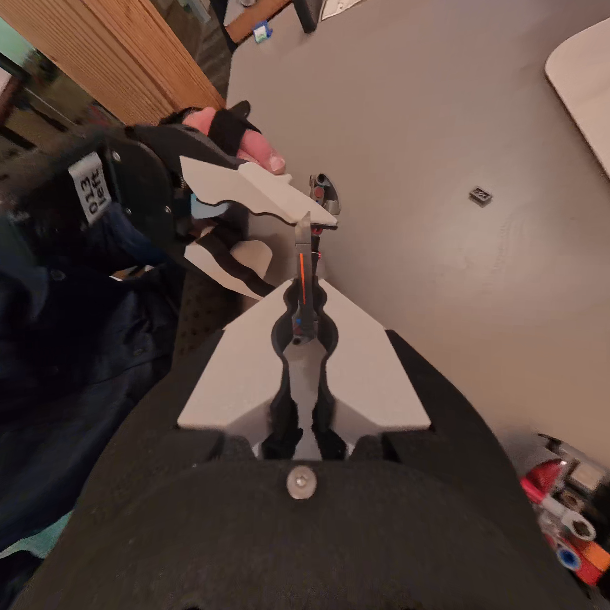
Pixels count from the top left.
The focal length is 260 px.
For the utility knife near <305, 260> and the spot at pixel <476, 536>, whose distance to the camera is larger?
the utility knife near <305, 260>

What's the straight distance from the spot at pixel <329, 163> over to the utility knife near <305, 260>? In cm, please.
around 23.9 cm

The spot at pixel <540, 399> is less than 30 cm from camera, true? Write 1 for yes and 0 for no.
1

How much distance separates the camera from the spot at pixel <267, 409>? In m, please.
around 0.068 m

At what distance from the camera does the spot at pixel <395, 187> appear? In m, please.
around 0.261 m

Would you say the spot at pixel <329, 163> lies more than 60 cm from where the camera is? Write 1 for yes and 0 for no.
0

